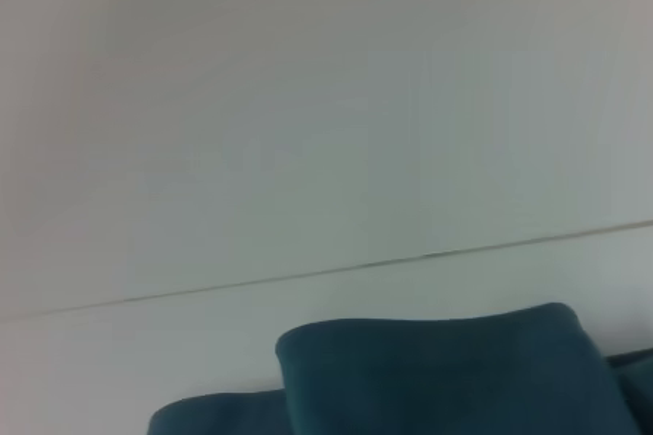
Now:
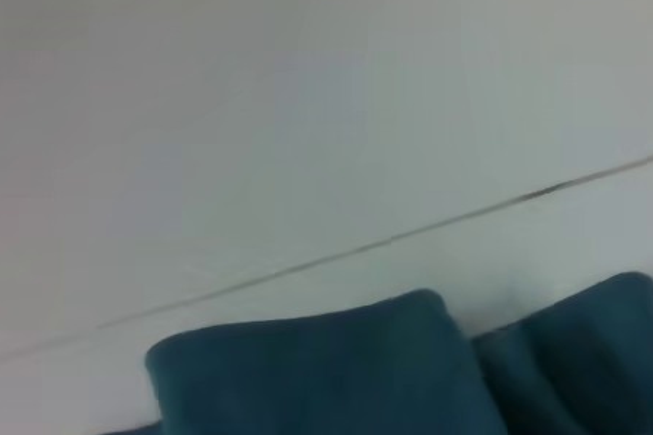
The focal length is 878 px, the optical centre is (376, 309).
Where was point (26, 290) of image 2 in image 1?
[141, 240]
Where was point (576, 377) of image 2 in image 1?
out of view
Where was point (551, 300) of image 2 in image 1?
out of view
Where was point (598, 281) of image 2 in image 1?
out of view
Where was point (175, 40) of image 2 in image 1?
[319, 10]
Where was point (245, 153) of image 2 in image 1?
[384, 132]
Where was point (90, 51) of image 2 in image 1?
[229, 12]
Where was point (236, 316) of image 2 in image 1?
[360, 296]
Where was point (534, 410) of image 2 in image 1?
out of view
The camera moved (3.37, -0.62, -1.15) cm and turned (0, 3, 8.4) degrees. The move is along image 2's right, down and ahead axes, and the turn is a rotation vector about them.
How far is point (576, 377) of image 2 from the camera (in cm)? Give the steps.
Match in image 1: out of view, so can't triangulate
Depth by eye ~ 27.2 cm
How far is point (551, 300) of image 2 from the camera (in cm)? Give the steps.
Match in image 1: out of view, so can't triangulate
Depth by eye ~ 29.9 cm
